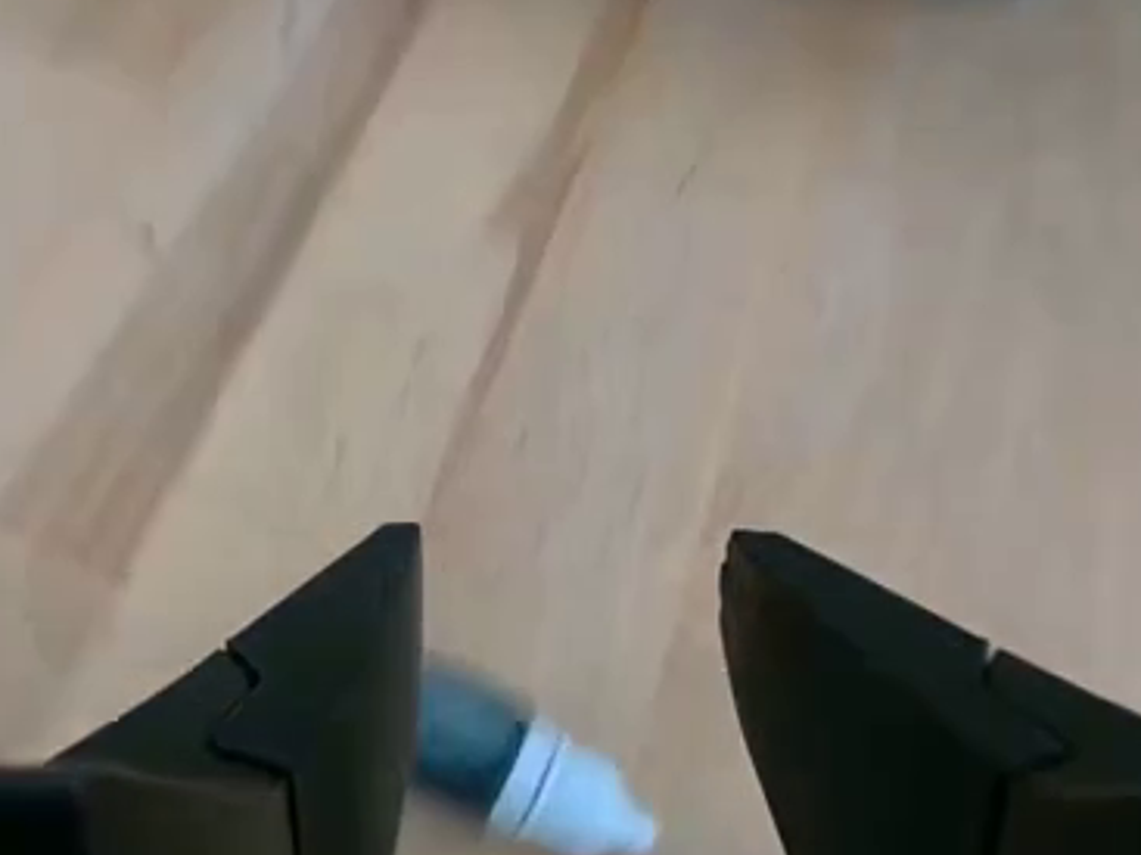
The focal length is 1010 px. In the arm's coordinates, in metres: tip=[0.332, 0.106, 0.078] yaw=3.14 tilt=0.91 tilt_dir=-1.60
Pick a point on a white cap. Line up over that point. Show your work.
White cap: pixel (526, 766)
Spot straight below the gripper: (525, 708)
Offset right in the image ≈ 0.000 m
Offset up in the image ≈ -0.010 m
Image right, in the arm's axes = (cos(yaw), sin(yaw)) = (cos(3.14), sin(3.14)) = (-1.000, 0.002)
Image up, in the arm's axes = (-sin(yaw), cos(yaw)) = (-0.002, -1.000)
Move = offset right · image right + offset up · image up = 0.000 · (-1.000, 0.002) + (-0.010) · (-0.002, -1.000) = (0.000, 0.010) m
New position = tip + move = (0.332, 0.106) + (0.000, 0.010) = (0.332, 0.116) m
Length of the move = √(0.000² + 0.010²) = 0.010 m
Lined up to begin with (within 0.02 m)? 0.010 < 0.02, so yes
